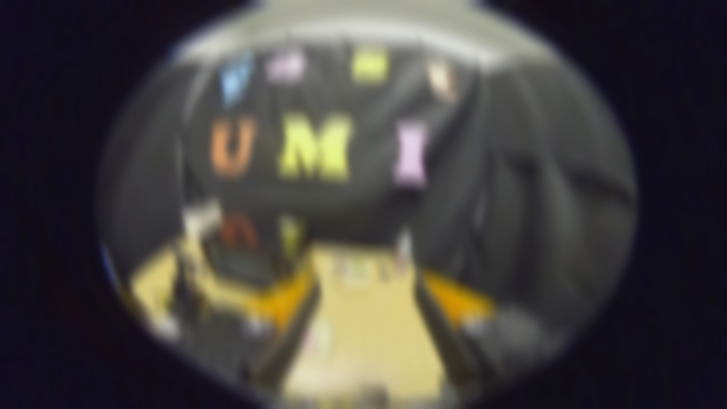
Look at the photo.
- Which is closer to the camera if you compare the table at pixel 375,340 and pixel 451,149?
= table at pixel 375,340
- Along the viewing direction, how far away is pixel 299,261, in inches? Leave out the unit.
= 18.8
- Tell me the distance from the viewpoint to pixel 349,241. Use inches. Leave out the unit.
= 34.6
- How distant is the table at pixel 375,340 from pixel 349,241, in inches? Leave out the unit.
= 22.8
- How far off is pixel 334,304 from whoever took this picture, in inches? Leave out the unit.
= 18.6
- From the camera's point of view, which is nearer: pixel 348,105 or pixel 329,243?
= pixel 348,105
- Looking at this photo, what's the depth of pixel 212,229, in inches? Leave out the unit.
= 17.8
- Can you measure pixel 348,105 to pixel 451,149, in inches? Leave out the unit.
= 21.5
